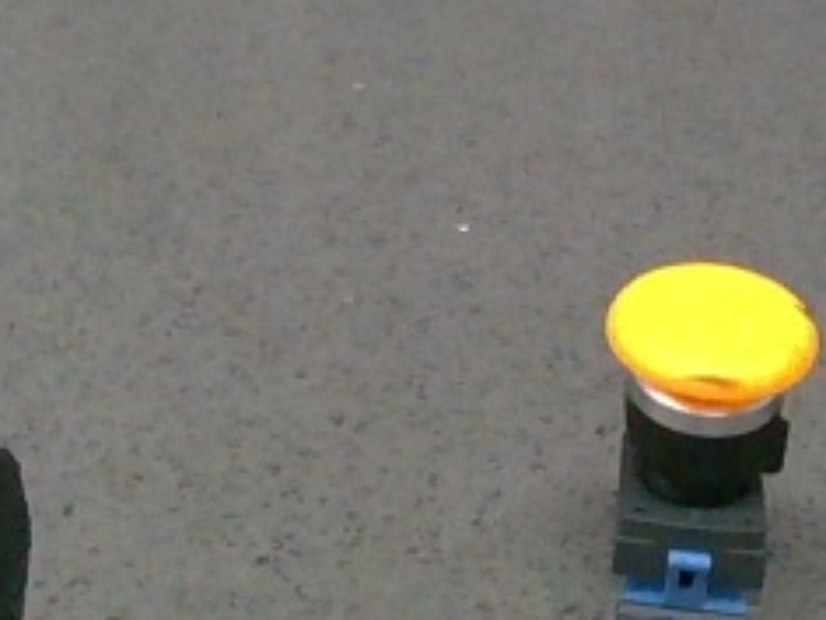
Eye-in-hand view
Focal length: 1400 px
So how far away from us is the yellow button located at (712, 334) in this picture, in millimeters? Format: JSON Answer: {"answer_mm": 260}
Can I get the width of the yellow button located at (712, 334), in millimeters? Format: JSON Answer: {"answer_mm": 40}
